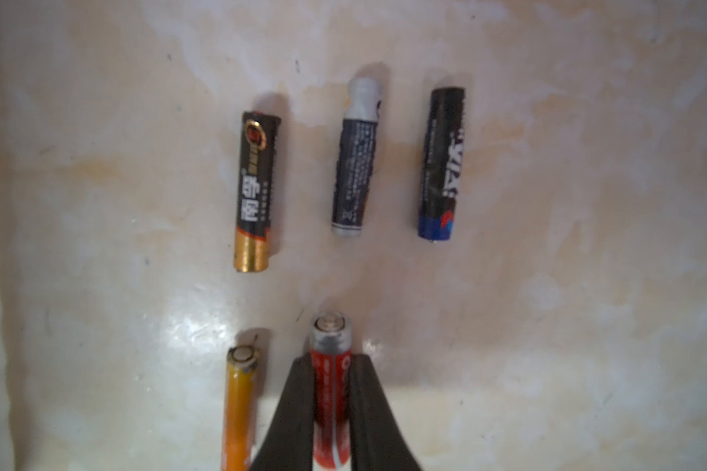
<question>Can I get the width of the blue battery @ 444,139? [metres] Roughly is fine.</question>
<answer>Somewhere near 0.01m.</answer>
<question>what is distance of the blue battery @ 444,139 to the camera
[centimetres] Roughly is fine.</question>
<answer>Approximately 8cm.</answer>
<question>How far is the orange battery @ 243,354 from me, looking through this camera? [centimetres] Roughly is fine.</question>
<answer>Around 9cm.</answer>
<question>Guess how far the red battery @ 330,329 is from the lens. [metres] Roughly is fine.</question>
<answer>Depth: 0.09m.</answer>
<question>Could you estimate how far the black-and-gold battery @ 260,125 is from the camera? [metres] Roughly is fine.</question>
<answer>Somewhere near 0.08m.</answer>
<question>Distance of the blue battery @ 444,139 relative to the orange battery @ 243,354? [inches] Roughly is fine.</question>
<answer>I'd say 4in.</answer>
